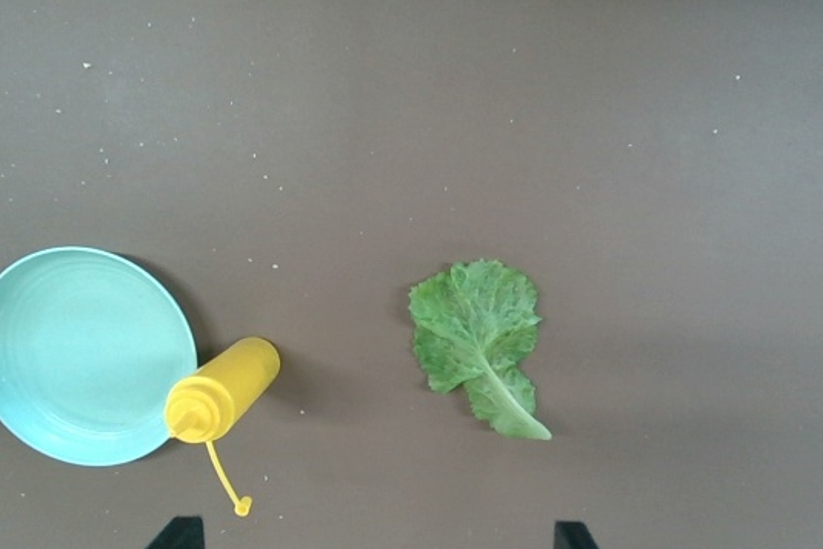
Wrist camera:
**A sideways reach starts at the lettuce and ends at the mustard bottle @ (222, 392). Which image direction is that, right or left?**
left

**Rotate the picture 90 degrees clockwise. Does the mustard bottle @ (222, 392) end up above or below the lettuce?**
above

